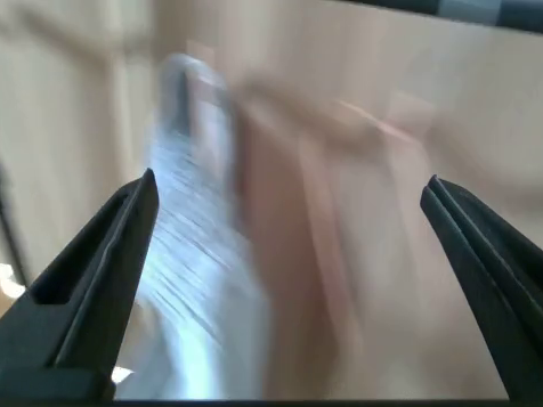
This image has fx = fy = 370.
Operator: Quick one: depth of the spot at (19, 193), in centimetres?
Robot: 70.8 centimetres
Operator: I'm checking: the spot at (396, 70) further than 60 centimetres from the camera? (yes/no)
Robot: No
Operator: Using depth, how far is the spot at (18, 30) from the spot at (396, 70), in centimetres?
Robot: 54.8 centimetres
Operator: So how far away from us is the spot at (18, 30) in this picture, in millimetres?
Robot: 542 millimetres
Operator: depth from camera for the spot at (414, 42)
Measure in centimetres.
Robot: 35.1 centimetres
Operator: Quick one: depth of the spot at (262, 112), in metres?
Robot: 0.454 metres
